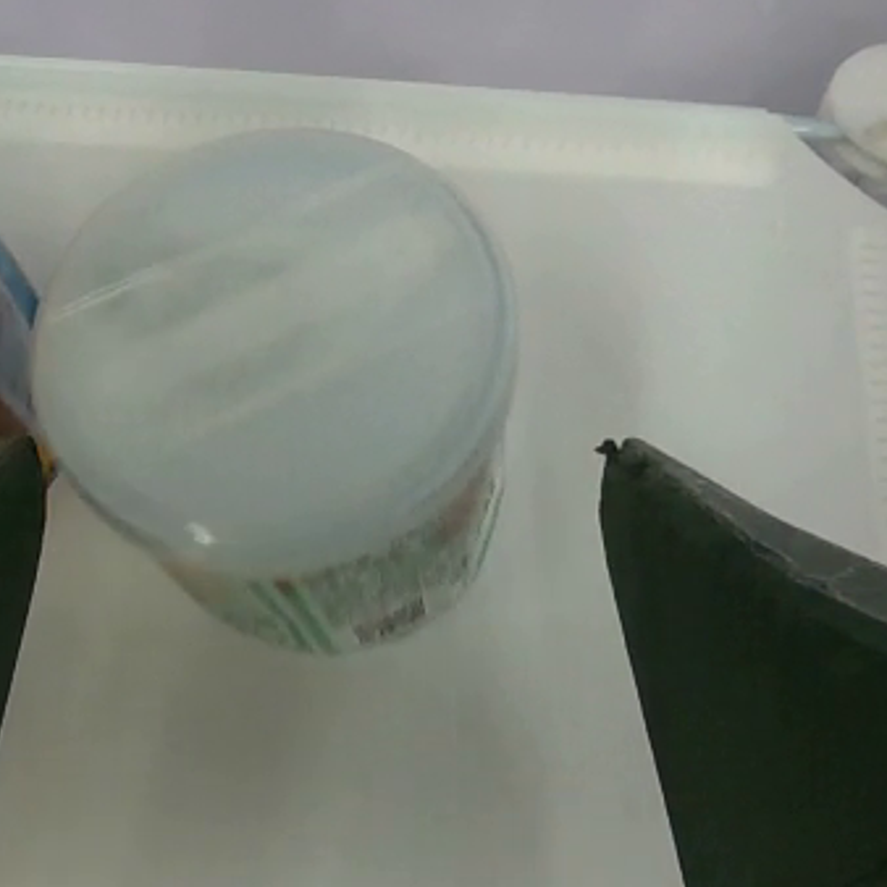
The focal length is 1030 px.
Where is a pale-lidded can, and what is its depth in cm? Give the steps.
Position in the image: (279, 379)
Endpoints: (39, 357), (508, 415)
Size in the image = √((508 - 39)² + (415 - 357)²) = 473 px
True size ≈ 6.4 cm
Depth = focal length · true size / size in the image = 1030 · 6.4 / 473 = 13.9 cm
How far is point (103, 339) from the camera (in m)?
0.14
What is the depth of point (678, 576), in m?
0.12
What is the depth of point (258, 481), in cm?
13.1
